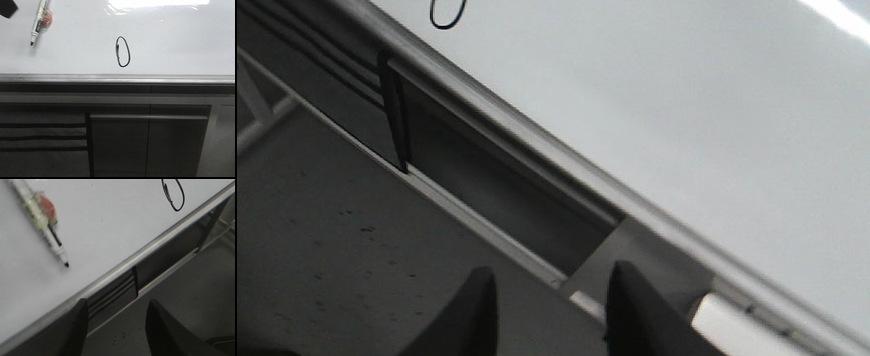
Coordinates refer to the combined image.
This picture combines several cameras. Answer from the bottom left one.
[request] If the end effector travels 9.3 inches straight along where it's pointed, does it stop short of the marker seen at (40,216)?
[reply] no
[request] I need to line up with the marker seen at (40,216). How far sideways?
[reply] 0.080 metres left
